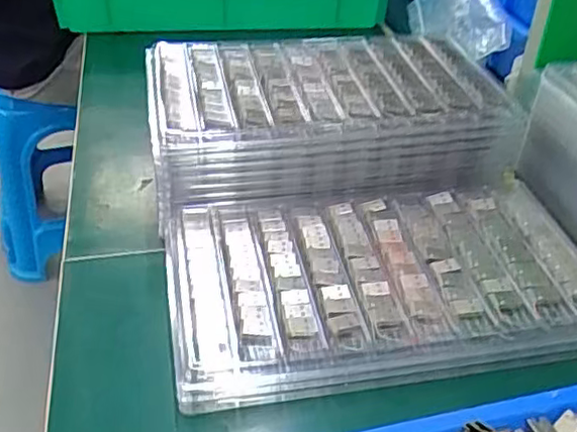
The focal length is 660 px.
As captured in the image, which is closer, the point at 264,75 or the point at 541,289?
the point at 541,289

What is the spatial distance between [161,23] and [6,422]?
3.034 feet

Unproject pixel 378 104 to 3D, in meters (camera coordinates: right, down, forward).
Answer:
(0.072, -0.089, 0.525)

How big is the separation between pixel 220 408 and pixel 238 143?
193mm

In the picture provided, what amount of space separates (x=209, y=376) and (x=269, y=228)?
13.7 cm

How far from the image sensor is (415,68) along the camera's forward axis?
58.7 centimetres

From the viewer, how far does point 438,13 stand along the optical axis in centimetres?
75.7

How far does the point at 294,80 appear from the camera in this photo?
0.56 metres

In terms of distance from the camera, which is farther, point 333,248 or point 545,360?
point 333,248

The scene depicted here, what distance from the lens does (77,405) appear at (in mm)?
401

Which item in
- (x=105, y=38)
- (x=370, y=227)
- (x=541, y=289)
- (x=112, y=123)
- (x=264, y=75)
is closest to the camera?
(x=541, y=289)

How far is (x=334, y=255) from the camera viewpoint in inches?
18.60

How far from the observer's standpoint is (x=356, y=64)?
22.74 inches

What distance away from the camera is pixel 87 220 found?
0.55 meters

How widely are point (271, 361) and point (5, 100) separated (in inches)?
46.07

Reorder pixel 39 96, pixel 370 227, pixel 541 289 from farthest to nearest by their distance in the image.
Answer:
pixel 39 96, pixel 370 227, pixel 541 289

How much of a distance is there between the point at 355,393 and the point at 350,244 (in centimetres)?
11.4

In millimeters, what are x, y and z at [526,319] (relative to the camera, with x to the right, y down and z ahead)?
(157, 68, 432)

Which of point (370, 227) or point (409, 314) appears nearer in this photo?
point (409, 314)

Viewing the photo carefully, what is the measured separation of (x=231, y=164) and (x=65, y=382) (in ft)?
0.63

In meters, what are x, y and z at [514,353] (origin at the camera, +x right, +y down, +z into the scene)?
(0.147, 0.090, 0.428)

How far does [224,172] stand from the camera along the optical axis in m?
0.50

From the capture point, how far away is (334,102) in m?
0.53
